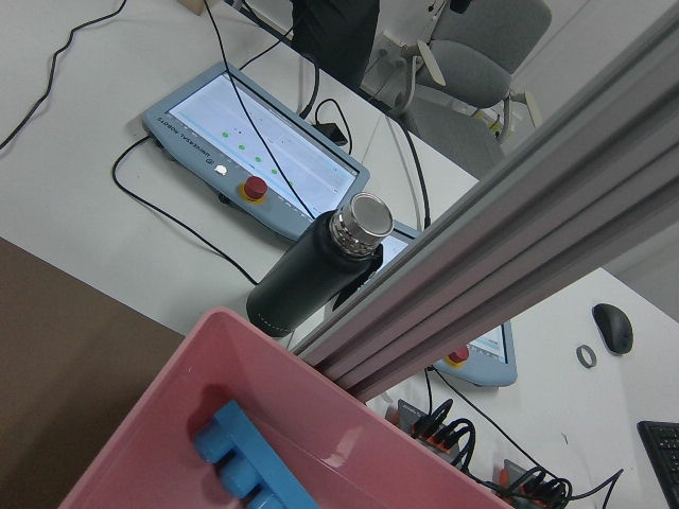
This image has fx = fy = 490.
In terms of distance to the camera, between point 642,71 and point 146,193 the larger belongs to point 146,193.
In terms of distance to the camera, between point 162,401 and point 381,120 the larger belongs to point 381,120.
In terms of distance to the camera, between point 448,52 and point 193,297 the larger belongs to point 448,52.
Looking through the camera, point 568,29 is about 1999 mm away.
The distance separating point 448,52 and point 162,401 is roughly 1723 mm.
